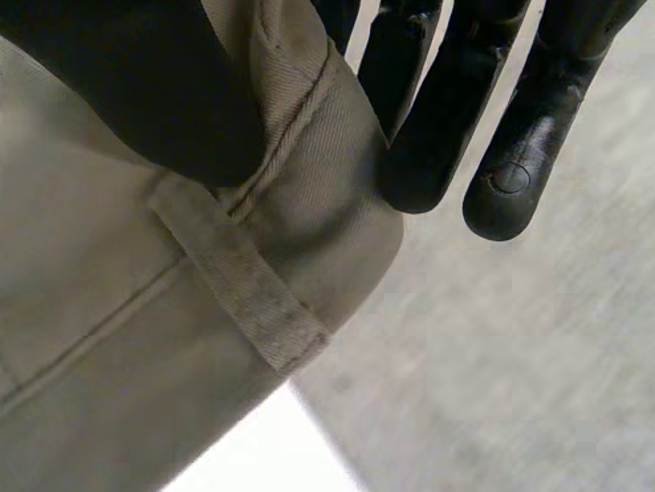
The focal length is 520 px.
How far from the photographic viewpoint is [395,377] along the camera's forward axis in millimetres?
761

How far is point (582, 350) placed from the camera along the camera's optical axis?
674 millimetres

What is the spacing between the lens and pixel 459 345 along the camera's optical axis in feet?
2.394

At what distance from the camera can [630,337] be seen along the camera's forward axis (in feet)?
2.146

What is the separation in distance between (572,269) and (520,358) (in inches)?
5.38

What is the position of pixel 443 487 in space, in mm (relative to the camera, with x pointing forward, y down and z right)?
(732, 335, 161)

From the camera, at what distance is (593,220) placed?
672mm

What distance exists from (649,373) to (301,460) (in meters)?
0.457

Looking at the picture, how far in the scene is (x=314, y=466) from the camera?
2.369 ft

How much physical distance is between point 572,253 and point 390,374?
0.301 m

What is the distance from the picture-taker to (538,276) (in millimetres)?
695

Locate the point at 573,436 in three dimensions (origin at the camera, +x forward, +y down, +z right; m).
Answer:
(0.676, 0.247, 0.318)

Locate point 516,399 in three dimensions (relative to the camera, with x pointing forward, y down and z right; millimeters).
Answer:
(701, 206, 253)

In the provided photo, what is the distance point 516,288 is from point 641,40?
0.360 m

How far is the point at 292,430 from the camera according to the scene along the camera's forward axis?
734mm

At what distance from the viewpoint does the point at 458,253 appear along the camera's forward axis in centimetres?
73.4

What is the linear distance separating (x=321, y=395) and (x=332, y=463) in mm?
96

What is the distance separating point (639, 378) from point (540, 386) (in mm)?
119
